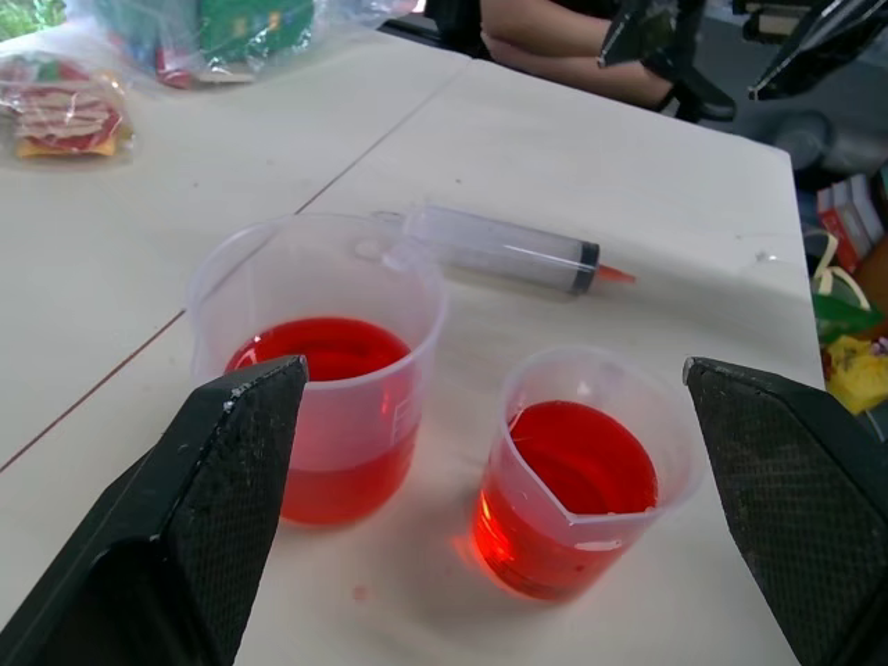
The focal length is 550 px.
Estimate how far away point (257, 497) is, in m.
0.077
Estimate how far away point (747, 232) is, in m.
0.473
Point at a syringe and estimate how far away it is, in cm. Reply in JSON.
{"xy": [505, 250], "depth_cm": 37.1}
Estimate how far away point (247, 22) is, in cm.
51.4
